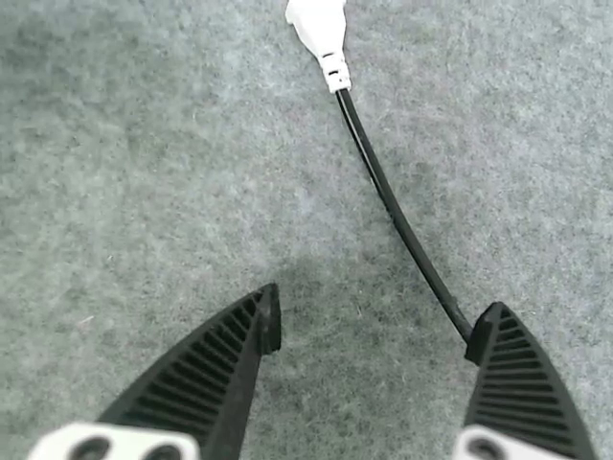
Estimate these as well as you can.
Operator: Is the spot at pixel (66, 375) more remote from the camera than the plug near (316, 23)? (Y/N)
Robot: N.
Operator: From the viewpoint of this shot, is the spot at pixel (323, 363) under 3.6 inches away? (Y/N)
Robot: N.
Operator: What's the depth to the spot at pixel (512, 403) (inches)?
Robot: The spot at pixel (512, 403) appears at a camera distance of 3.4 inches.
